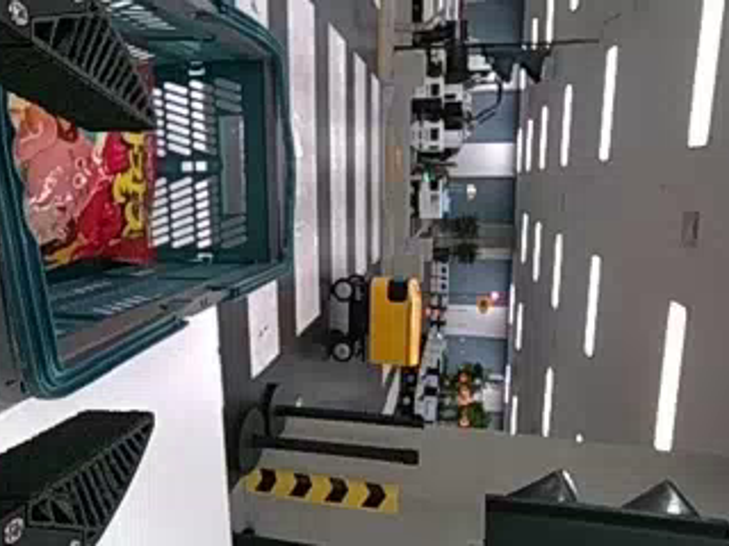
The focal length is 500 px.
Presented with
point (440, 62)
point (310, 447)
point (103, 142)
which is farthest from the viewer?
point (440, 62)

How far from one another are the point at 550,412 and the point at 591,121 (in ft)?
15.304

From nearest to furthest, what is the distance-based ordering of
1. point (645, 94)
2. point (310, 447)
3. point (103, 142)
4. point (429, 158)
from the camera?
1. point (103, 142)
2. point (310, 447)
3. point (645, 94)
4. point (429, 158)

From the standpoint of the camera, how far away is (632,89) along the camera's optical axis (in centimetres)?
507.1

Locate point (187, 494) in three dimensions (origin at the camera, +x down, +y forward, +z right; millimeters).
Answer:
(270, 587, -214)

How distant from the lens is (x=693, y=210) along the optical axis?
3.670 metres

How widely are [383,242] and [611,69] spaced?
10.841ft

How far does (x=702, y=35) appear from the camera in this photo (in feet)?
11.635

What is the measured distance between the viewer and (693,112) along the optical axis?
3.666 meters

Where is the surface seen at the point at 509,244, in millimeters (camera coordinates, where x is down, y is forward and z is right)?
(-680, 11948, 3429)

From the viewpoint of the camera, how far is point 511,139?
11.677m

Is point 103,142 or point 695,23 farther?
point 695,23

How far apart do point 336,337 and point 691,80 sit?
11.168 feet

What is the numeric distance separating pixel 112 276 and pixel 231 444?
221.6 centimetres

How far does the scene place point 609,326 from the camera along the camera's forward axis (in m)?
5.517

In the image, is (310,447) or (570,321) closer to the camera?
(310,447)

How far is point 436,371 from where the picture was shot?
10.635 m

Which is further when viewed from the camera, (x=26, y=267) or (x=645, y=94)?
(x=645, y=94)

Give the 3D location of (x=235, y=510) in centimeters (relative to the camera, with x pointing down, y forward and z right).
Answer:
(119.2, 243.3, -64.4)

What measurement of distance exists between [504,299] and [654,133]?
7.863 m

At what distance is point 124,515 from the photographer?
47.1 centimetres

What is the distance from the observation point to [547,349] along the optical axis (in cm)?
862.0

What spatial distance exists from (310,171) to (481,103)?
9894 mm
